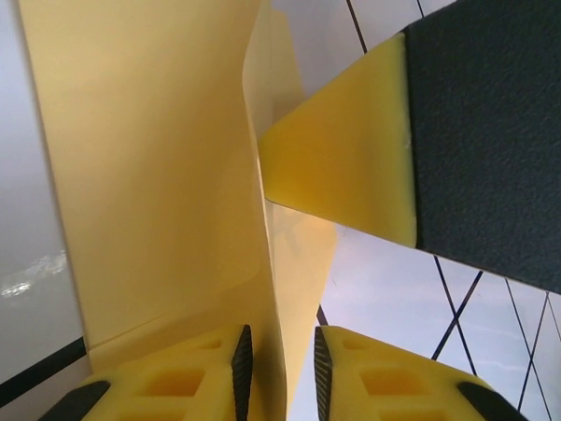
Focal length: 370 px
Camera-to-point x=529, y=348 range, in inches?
11.7

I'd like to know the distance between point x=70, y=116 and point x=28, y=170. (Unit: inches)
0.6

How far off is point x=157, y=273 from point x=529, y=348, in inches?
12.7

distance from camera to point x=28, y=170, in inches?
3.1

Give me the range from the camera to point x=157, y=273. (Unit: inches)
3.7

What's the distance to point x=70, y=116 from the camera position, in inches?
3.4

